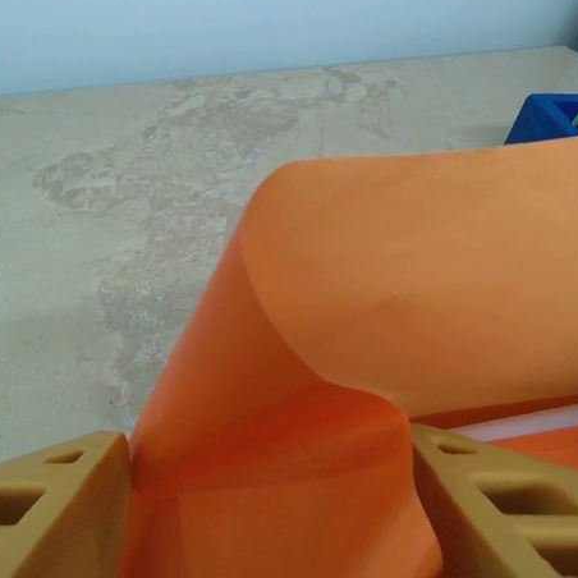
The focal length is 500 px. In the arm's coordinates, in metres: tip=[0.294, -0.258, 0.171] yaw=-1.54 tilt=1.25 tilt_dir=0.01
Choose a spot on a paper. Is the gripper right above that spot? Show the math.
Paper: pixel (423, 283)
Going straight down, the gripper lands at: (256, 449)
Offset right in the image ≈ 0.023 m
Offset up in the image ≈ 0.011 m
Image right, in the arm's axes = (cos(yaw), sin(yaw)) = (cos(-1.54), sin(-1.54)) = (0.031, -1.000)
Image up, in the arm's axes = (-sin(yaw), cos(yaw)) = (1.000, 0.031)
Move = offset right * image right + offset up * image up = 0.023 * (0.031, -1.000) + 0.011 * (1.000, 0.031) = (0.012, -0.023) m
Target = tip + move = (0.294, -0.258) + (0.012, -0.023) = (0.306, -0.281) m
Distance to move = sqrt(0.012^2 + (-0.023)^2) = 0.026 m
Lined up (within 0.02 m)? 0.026 >= 0.02, so no
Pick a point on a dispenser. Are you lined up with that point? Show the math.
Dispenser: pixel (559, 115)
Going straight down, the gripper lands at: (256, 449)
Offset right in the image ≈ 0.236 m
Offset up in the image ≈ 0.307 m
Image right, in the arm's axes = (cos(yaw), sin(yaw)) = (cos(-1.54), sin(-1.54)) = (0.031, -1.000)
Image up, in the arm's axes = (-sin(yaw), cos(yaw)) = (1.000, 0.031)
Move = offset right * image right + offset up * image up = 0.236 * (0.031, -1.000) + 0.307 * (1.000, 0.031) = (0.314, -0.226) m
Target = tip + move = (0.294, -0.258) + (0.314, -0.226) = (0.608, -0.484) m
Distance to move = sqrt(0.314^2 + (-0.226)^2) = 0.387 m
Lined up (within 0.02 m)? 0.387 >= 0.02, so no
